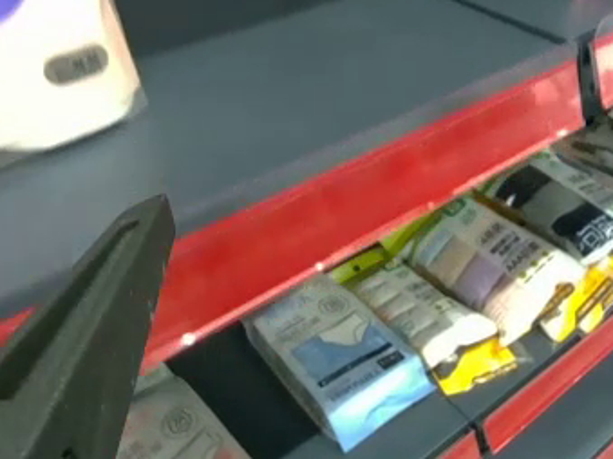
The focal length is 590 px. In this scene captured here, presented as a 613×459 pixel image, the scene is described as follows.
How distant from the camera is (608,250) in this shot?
0.69 meters

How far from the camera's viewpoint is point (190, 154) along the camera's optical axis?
0.27 meters

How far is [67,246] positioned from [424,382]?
48.4 cm

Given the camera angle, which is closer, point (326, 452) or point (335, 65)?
point (335, 65)

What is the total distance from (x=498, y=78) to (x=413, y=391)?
0.41m

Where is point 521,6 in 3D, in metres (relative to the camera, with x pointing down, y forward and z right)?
(-0.145, 0.382, 0.140)

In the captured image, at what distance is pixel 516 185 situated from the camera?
0.77m

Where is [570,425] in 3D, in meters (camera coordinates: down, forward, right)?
(0.348, 1.011, 0.467)

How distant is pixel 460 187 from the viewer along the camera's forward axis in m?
0.30

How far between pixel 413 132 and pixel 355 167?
3.7cm

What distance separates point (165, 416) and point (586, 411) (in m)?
0.78

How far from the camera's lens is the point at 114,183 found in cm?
26.1

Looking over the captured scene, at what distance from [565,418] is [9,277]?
1.03 meters

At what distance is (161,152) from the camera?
0.28 m

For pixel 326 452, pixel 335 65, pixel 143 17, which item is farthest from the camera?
pixel 326 452

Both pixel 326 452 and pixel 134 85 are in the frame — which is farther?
pixel 326 452

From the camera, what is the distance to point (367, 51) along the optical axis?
345 mm

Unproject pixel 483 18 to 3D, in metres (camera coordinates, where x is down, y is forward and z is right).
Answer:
(-0.133, 0.373, 0.112)

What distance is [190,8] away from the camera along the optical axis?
415 mm

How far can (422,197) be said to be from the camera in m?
0.29

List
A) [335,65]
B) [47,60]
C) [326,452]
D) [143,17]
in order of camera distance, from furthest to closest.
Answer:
[326,452] > [143,17] > [335,65] > [47,60]

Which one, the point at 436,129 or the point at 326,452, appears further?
the point at 326,452

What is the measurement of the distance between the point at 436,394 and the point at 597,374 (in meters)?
0.59
